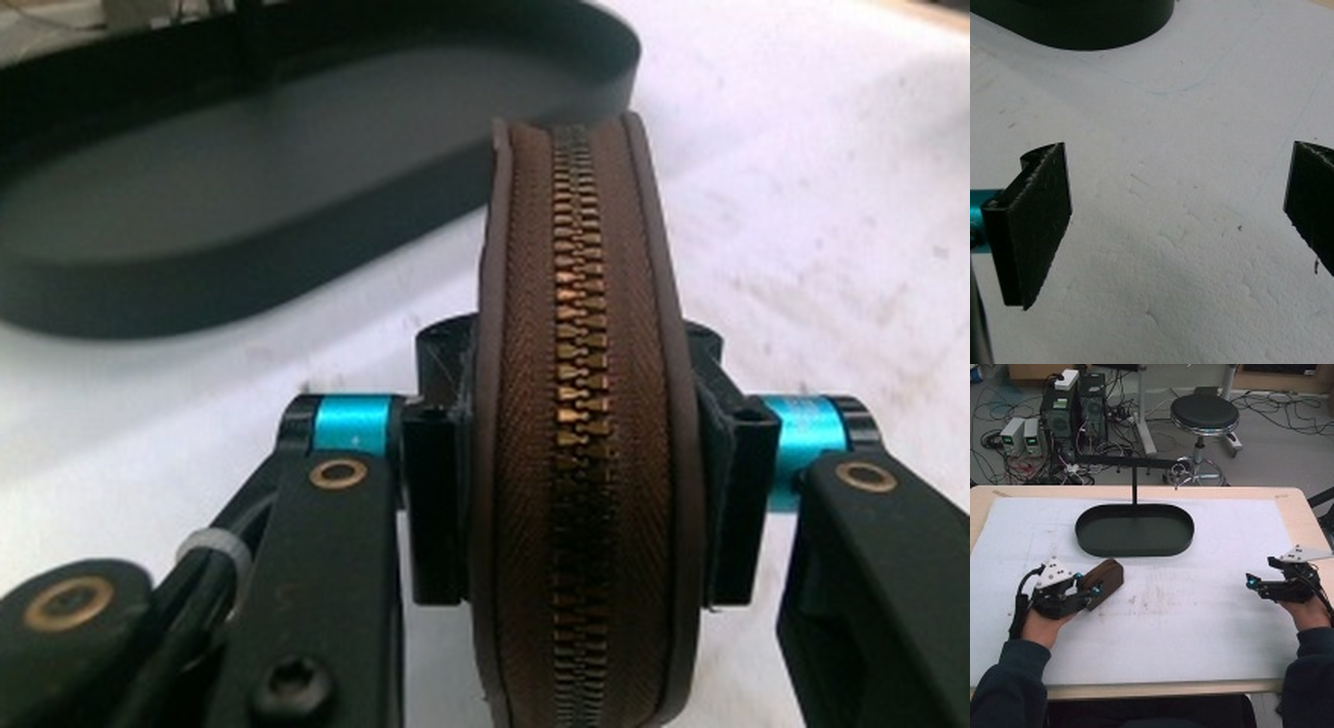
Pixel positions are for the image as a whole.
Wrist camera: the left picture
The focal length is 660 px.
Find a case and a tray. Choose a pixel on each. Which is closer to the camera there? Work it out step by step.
Case: pixel (582, 455), depth ≈ 7.7 cm
Tray: pixel (238, 184), depth ≈ 25.3 cm
Comparison: 7.7 < 25.3
Answer: case
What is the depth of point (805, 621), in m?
0.078
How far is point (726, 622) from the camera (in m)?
0.145
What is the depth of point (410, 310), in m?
0.211
